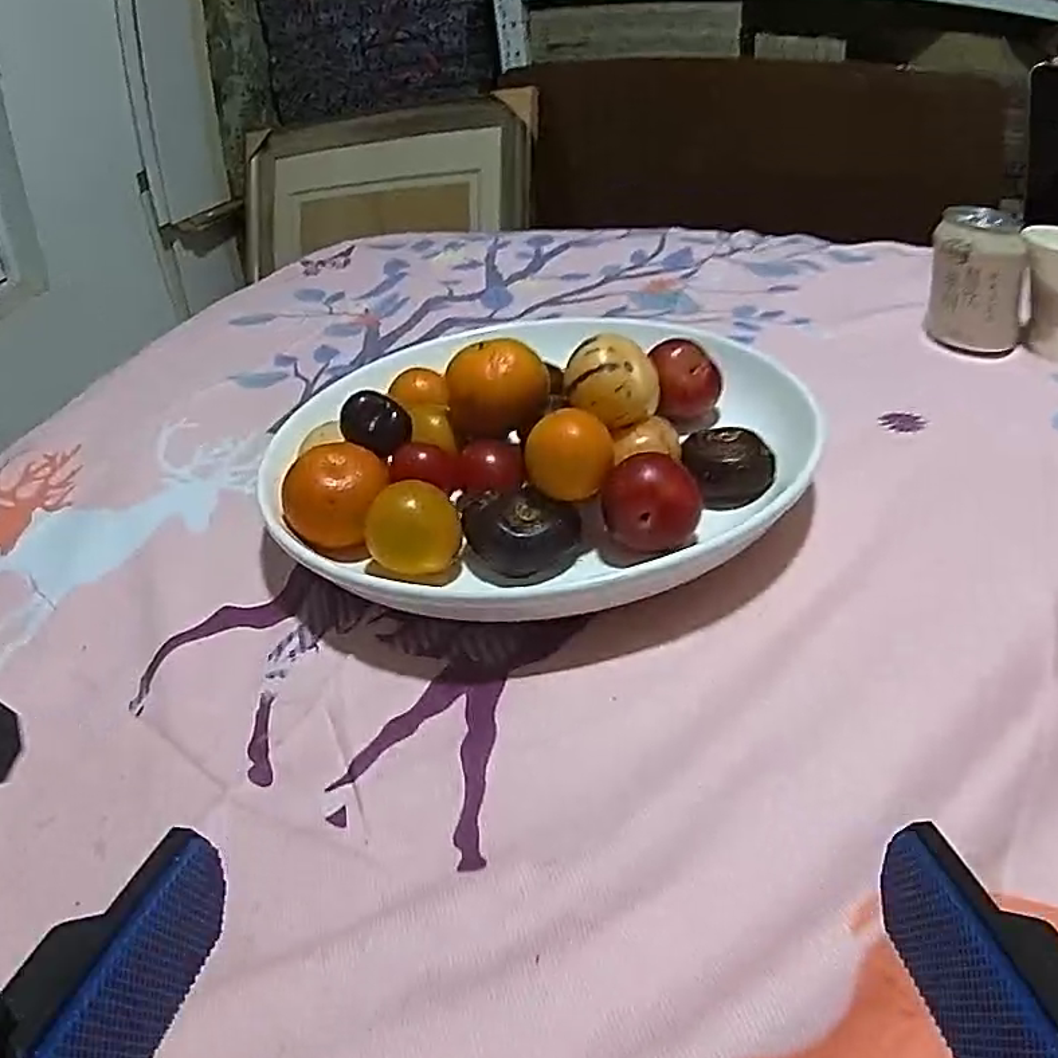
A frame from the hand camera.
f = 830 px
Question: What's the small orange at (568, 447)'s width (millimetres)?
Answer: For the small orange at (568, 447), the width is 33 mm.

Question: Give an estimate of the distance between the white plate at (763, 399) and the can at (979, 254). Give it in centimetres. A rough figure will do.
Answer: The segment joining the white plate at (763, 399) and the can at (979, 254) has a length of 21 cm.

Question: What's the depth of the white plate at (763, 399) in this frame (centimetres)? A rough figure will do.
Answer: The white plate at (763, 399) has a depth from the camera of 39 cm.

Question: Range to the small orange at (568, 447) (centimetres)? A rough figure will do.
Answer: The camera is separated from the small orange at (568, 447) by 31 cm.

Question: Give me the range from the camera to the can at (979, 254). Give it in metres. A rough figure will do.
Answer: From the lens, the can at (979, 254) is about 0.44 m away.

